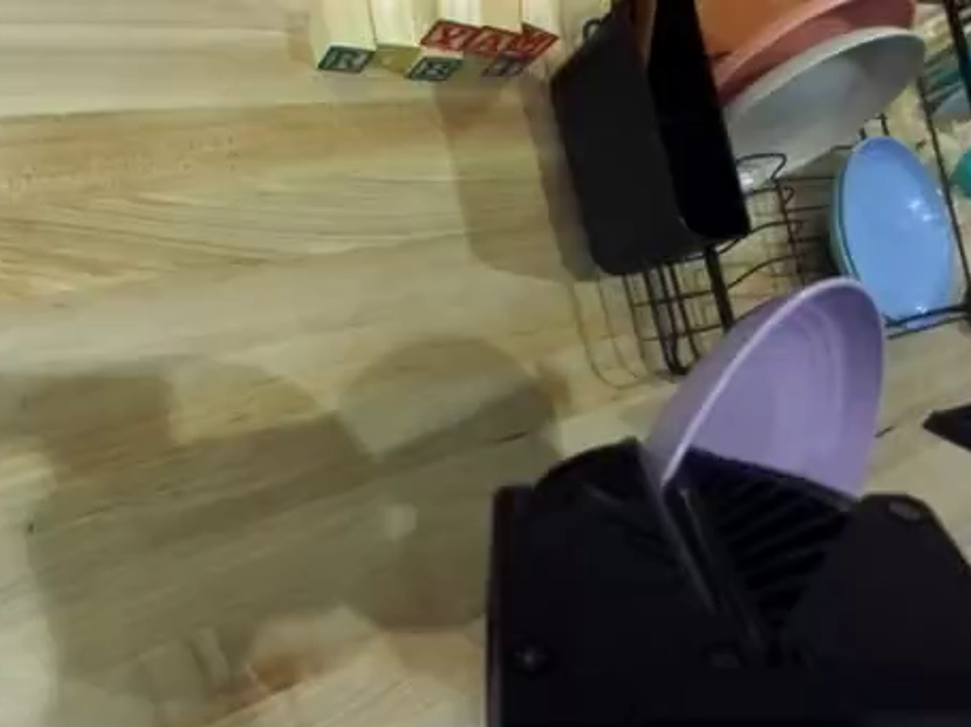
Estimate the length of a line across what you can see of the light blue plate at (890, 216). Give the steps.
Actual span: about 16.4 cm
Edges: (893, 139), (893, 318)
Span in pixels = 318 - 139 = 179 px
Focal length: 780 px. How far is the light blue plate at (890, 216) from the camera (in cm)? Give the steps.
Depth = focal length * actual span / span in pixels = 780 * 16.4 / 179 = 71.5 cm
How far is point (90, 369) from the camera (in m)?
0.389
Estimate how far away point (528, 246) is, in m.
0.539
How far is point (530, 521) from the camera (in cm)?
15.9
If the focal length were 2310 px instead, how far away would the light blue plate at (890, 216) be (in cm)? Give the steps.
Depth = focal length * actual span / span in pixels = 2310 * 16.4 / 179 = 211.6 cm
